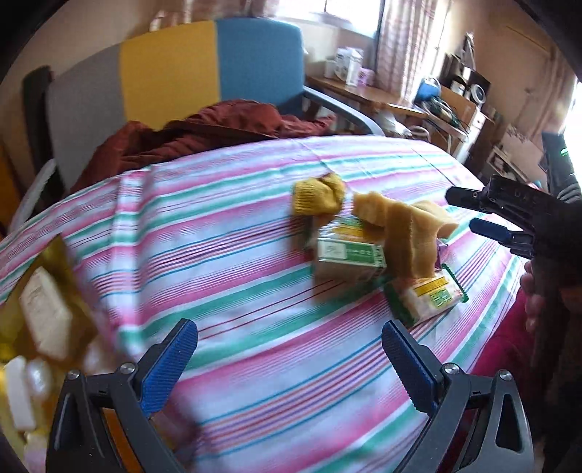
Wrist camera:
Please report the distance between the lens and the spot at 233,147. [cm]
approx. 38.2 centimetres
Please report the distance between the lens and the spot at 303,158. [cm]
approx. 38.0 centimetres
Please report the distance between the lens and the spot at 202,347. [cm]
approx. 17.1 centimetres
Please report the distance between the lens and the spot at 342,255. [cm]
approx. 21.6 centimetres
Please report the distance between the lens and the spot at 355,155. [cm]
approx. 41.2 centimetres
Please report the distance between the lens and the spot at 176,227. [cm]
approx. 25.1 centimetres
